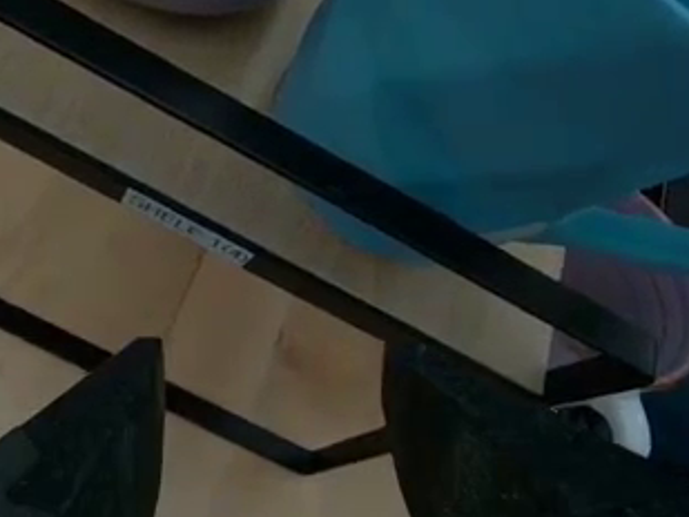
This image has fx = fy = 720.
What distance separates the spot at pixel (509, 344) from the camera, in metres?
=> 0.197 m
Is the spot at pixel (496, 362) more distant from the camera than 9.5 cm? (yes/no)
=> Yes
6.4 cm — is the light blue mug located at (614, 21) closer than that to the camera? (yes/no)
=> No
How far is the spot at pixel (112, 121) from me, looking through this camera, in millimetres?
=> 163 mm
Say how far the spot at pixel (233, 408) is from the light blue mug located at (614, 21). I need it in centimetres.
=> 24.3 cm
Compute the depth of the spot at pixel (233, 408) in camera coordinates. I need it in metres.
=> 0.312 m
